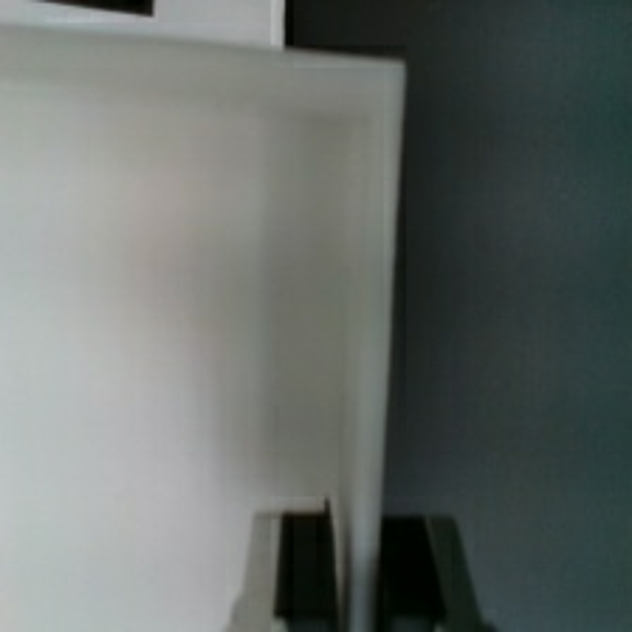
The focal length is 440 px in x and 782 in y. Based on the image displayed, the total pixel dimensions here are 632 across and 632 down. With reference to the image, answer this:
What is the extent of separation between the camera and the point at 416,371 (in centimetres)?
19.6

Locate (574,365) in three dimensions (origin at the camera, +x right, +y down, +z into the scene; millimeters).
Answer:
(114, 14, 201)

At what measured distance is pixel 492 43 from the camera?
0.183m

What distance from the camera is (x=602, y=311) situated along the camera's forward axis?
0.199 meters

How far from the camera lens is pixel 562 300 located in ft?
0.647

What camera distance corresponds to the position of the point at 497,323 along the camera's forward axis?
19.6cm

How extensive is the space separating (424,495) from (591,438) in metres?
0.078

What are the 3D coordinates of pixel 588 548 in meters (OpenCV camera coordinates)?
(0.127, 0.063, 0.212)

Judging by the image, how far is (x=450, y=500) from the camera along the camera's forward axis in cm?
20.4

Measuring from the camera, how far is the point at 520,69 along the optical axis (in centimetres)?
18.5

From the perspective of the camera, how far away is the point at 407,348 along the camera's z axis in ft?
0.639

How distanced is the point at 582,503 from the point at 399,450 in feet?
0.291

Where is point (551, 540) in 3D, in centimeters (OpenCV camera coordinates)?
(10.8, 6.1, 21.0)

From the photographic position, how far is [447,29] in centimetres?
18.1

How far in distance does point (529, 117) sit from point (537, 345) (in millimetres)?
56

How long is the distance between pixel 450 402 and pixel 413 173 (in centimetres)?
6.0

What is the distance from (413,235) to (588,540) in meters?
0.119

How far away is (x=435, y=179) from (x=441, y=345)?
41mm
